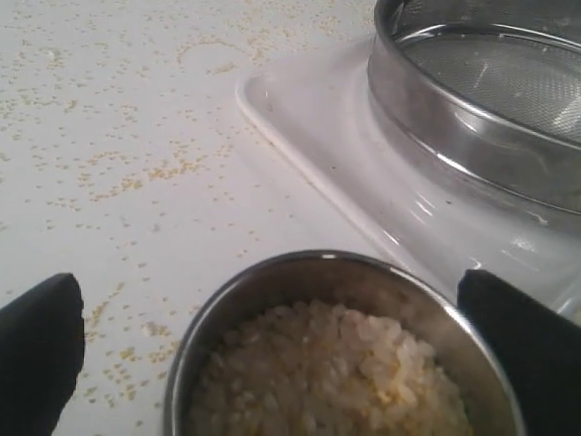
Question: Is the sieve near <474, 66> positioned to the left or right of the gripper in this frame? Answer in a sentence.
Answer: Relative to the end effector, the sieve near <474, 66> falls on the right.

Question: can u tell if the white tray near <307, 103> is left or right of gripper
Answer in a sentence.
Answer: For alignment with the white tray, the direction of travel is right.

Question: How far does the TCP still need to travel forward to reach the level of the sieve near <474, 66>? Answer in a sentence.
Answer: Depth-wise, along the approach, the sieve near <474, 66> lies in front of the fingers by 0.224 m.

Question: Need the vertical delta between the gripper's pointing axis and the sieve near <474, 66> in tool coordinates. Answer in a sentence.
Answer: Measured in the wrist cam image, the sieve near <474, 66>'s vertical distance from the end effector's aim line is 0.026 m up.

